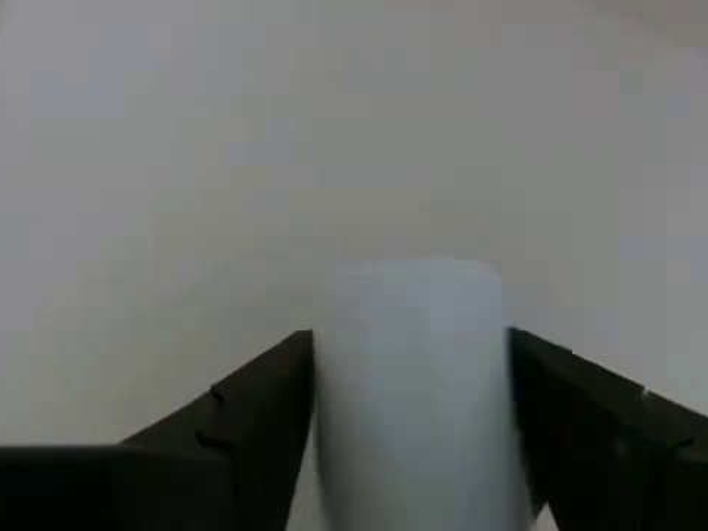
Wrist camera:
The point at column 450, row 345 — depth?
Options: 89 millimeters | 142 millimeters
Answer:
89 millimeters
What distance separates the point at column 595, row 160 from the point at column 62, row 167?
Options: 107 millimeters | 163 millimeters | 46 millimeters | 70 millimeters
Answer:
163 millimeters
i need the depth for the point at column 643, row 410
Options: 66 millimeters | 34 millimeters
Answer:
66 millimeters
Guess how far the point at column 401, row 43 is from the lens.
Options: 148 millimeters | 105 millimeters
Answer:
148 millimeters
Where along the depth axis is the point at column 44, row 298, counting from the camera?
Options: 138 millimeters | 48 millimeters | 28 millimeters | 81 millimeters
Answer:
138 millimeters
Distance of the point at column 62, row 167 from the lens?
Options: 295 millimeters | 140 millimeters
Answer:
140 millimeters
Please compute the straight-line distance between the point at column 450, row 345 and the point at column 401, row 43.
Options: 220 millimeters | 48 millimeters | 103 millimeters
Answer:
103 millimeters
If I'm looking through this camera, how far away is the point at column 704, row 254?
Options: 72 millimeters | 152 millimeters
Answer:
152 millimeters
